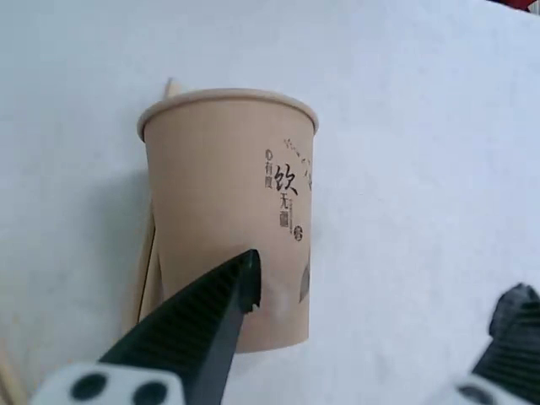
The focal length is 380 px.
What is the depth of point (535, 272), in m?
0.206
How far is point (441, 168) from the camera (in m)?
0.218
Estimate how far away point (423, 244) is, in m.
0.204
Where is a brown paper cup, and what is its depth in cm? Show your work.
Position in the image: (229, 151)
Edges: (155, 220), (310, 220)
Size in pixels = 310 − 155 = 155 px
Real size ≈ 5.8 cm
Distance from the camera = focal length × real size / size in pixels = 380 × 5.8 / 155 = 14.2 cm
